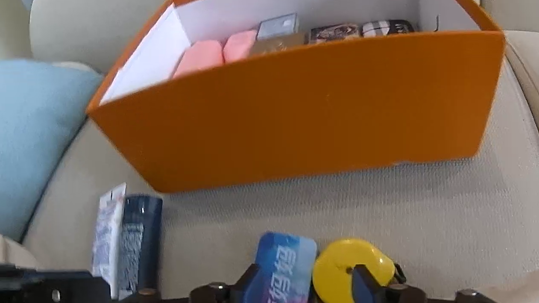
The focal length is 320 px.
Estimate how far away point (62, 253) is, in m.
0.277
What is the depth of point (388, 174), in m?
0.227
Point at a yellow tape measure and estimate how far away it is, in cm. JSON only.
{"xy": [331, 275], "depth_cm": 18.6}
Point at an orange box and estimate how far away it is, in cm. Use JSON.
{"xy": [412, 97], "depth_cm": 17.0}
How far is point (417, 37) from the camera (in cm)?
13.7
